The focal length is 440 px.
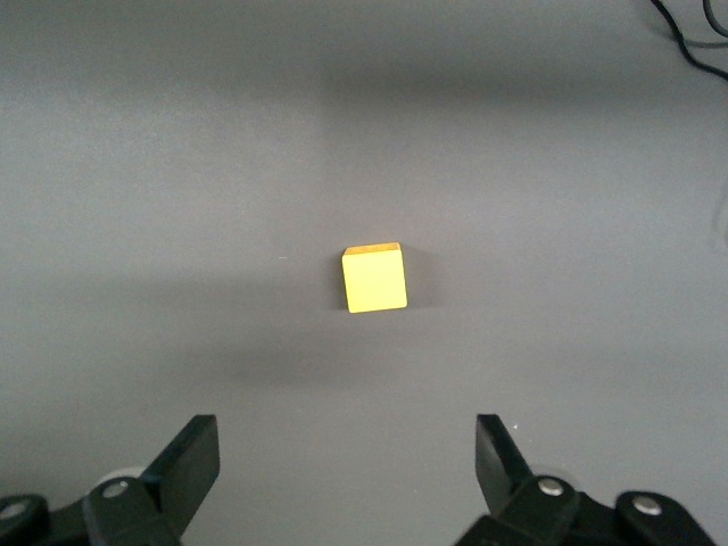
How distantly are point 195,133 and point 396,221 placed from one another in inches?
7.82

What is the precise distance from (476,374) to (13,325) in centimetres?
46.3

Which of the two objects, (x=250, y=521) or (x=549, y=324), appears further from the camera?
(x=250, y=521)

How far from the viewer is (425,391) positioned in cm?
44.1

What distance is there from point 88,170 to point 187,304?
0.499 ft

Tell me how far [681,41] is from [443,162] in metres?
0.224

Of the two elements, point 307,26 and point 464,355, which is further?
point 464,355

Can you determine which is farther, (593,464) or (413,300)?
(593,464)

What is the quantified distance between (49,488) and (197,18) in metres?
0.500

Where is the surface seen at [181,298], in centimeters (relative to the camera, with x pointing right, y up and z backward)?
(-18.0, -2.3, -42.5)

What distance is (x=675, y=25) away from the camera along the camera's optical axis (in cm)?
37.1

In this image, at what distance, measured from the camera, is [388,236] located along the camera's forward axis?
0.411m

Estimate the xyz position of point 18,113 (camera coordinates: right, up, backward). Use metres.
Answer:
(-0.314, 0.146, -0.394)

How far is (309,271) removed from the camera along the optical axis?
41.8 centimetres

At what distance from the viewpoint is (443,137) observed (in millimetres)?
393

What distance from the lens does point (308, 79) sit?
38.5cm

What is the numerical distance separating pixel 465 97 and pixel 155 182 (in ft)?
0.957

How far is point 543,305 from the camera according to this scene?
0.422 metres

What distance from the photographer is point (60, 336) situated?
43.5 cm

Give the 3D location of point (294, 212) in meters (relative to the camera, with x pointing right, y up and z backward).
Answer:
(-0.067, 0.058, -0.407)

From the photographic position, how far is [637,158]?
394mm
